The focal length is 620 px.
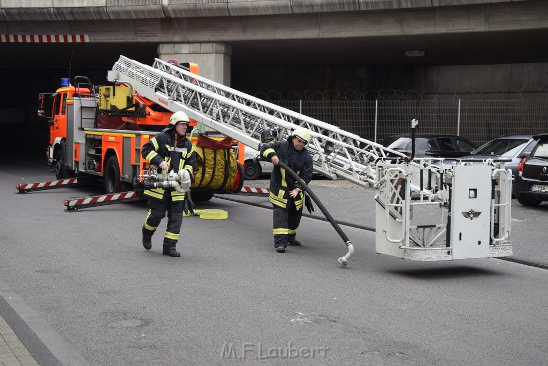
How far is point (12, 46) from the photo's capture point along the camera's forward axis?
80.7ft

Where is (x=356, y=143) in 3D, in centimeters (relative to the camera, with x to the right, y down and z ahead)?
(137, -65, 1027)

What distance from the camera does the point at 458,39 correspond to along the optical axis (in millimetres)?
19750

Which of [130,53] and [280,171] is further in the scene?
[130,53]

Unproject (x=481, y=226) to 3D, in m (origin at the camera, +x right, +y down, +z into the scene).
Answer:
(2.46, 0.52, 7.31)

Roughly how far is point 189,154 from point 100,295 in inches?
101

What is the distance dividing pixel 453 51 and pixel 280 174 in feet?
52.4

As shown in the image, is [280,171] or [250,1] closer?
[280,171]

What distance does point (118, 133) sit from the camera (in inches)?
505

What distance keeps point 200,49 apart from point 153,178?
1415 cm

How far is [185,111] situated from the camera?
12.5m

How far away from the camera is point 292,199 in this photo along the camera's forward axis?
8570 millimetres

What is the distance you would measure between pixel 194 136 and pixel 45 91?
3392cm

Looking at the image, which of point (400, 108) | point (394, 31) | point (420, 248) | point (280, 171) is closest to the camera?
point (420, 248)

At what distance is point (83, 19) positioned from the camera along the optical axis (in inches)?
836

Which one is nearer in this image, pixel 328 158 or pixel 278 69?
pixel 328 158

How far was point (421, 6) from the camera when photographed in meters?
17.8

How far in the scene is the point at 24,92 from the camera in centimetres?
4253

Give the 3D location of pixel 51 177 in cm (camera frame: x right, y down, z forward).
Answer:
(-674, -18, 1866)

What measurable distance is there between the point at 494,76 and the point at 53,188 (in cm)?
1948

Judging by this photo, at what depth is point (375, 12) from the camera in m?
18.8

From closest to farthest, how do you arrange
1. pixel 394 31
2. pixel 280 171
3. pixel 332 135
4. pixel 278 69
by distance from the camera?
1. pixel 280 171
2. pixel 332 135
3. pixel 394 31
4. pixel 278 69

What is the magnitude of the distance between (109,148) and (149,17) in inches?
345
